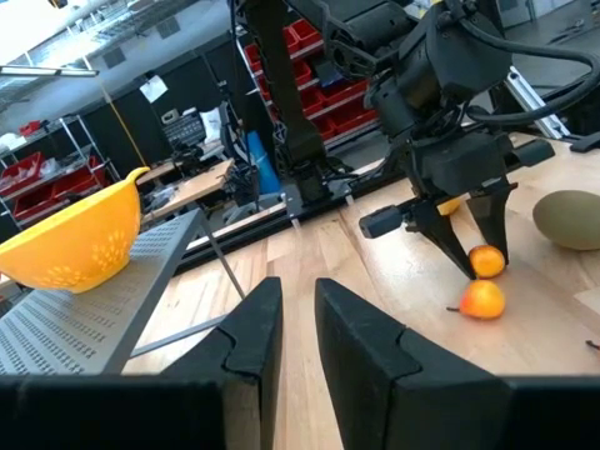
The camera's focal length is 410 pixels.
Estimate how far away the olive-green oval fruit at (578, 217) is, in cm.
37.5
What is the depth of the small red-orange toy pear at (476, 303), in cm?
34.5
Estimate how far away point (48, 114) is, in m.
4.615
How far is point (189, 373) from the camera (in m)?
0.059
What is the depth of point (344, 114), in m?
4.581
